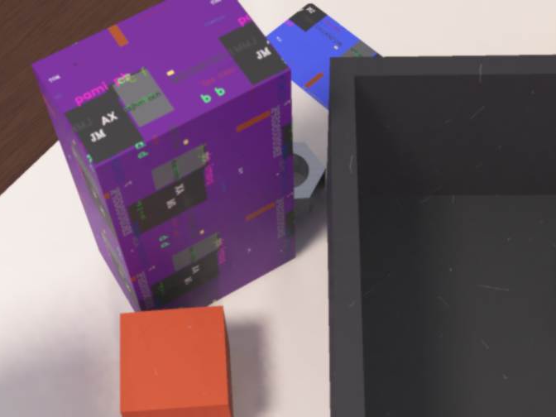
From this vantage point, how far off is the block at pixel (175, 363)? ~53.3 cm
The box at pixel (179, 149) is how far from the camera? ~46.6 cm
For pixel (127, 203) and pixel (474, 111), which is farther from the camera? pixel (474, 111)
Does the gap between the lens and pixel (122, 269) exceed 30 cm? yes
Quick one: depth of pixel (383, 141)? ~58.7 cm
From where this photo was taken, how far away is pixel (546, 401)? ~57.1 cm
